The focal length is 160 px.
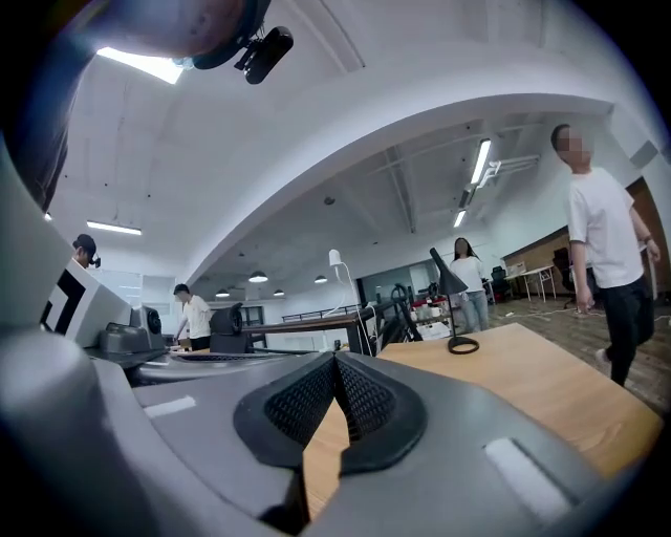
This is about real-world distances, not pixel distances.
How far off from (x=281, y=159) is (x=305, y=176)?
536 mm

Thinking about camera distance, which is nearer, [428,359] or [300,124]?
[428,359]

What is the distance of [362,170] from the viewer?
2.724 meters

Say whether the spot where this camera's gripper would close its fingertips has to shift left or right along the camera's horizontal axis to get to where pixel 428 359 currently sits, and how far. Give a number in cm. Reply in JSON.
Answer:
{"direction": "right", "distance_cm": 43.4}

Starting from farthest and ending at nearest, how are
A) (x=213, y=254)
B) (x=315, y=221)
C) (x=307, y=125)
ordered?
(x=315, y=221)
(x=213, y=254)
(x=307, y=125)

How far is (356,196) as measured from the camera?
3.436 m

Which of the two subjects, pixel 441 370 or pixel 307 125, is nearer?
pixel 441 370

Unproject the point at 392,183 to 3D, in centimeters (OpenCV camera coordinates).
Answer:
(128.6, -192.9, 312.5)

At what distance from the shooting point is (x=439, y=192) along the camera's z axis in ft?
11.506

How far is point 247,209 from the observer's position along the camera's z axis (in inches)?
62.00

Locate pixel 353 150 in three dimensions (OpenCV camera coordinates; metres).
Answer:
(0.147, -0.902, 1.022)

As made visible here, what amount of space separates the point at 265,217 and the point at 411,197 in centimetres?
354.7

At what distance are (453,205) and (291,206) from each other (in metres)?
4.700

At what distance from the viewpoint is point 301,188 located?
133.3 cm

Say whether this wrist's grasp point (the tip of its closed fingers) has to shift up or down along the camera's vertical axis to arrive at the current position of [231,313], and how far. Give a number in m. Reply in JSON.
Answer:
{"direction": "down", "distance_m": 0.161}

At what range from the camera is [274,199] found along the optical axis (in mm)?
1398

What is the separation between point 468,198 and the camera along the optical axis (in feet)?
9.180

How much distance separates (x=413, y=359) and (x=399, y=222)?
4.937 metres

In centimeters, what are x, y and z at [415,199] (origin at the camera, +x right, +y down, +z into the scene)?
(216.5, -188.1, 374.8)

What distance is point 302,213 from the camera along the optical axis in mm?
3590

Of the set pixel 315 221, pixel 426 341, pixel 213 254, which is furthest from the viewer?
pixel 315 221

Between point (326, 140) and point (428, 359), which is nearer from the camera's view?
point (428, 359)

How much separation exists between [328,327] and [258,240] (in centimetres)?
395.4

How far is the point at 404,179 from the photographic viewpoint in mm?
2926

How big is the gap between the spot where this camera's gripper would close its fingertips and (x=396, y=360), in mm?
770

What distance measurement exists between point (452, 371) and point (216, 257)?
3.007 m

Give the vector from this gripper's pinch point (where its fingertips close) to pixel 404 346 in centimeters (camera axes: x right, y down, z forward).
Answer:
(43.2, 41.1, 76.0)
